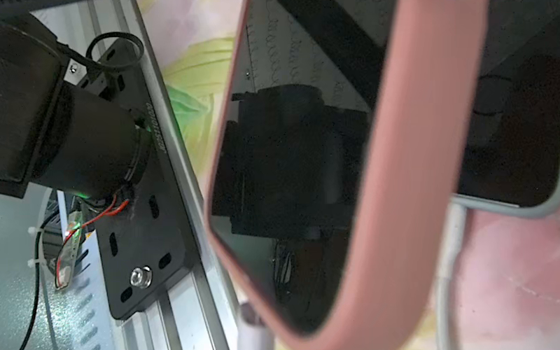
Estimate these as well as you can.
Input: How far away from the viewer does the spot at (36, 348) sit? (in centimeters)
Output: 33.7 centimeters
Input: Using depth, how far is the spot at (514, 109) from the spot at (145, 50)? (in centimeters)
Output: 26.9 centimeters
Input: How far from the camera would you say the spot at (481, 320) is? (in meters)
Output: 0.188 meters
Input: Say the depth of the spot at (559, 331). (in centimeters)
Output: 17.3 centimeters
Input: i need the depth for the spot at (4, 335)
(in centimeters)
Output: 36.3 centimeters
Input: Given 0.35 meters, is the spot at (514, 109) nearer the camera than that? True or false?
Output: True
